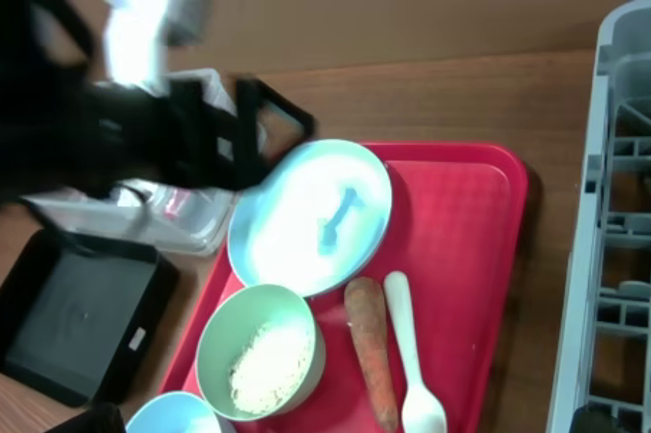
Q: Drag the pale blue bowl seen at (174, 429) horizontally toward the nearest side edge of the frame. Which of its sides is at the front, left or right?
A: left
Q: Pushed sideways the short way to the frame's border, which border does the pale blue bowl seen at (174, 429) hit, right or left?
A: left
